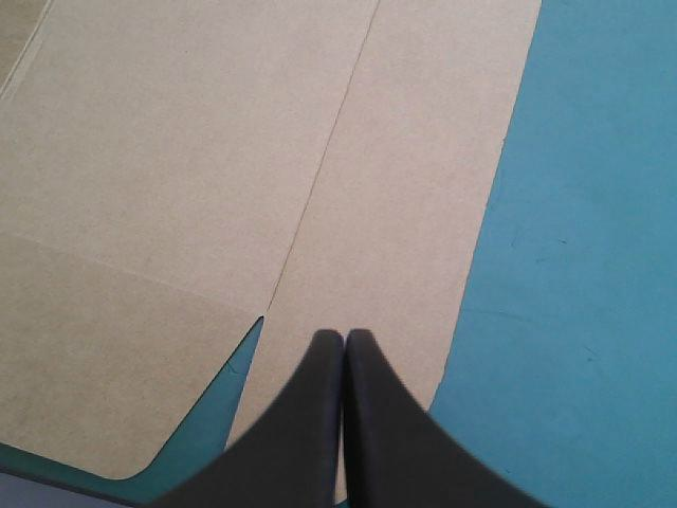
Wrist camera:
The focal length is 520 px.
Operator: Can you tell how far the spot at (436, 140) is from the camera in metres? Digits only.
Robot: 0.310
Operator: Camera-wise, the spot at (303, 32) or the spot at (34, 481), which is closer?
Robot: spot at (34, 481)
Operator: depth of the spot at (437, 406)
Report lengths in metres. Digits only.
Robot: 0.272
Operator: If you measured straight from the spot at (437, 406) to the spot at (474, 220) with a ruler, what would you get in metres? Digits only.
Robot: 0.104
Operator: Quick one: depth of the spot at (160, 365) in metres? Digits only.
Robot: 0.274
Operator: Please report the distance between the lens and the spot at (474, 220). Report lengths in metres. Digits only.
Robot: 0.298
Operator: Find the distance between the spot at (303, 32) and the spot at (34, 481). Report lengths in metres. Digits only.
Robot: 0.286
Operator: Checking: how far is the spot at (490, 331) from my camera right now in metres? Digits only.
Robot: 0.283
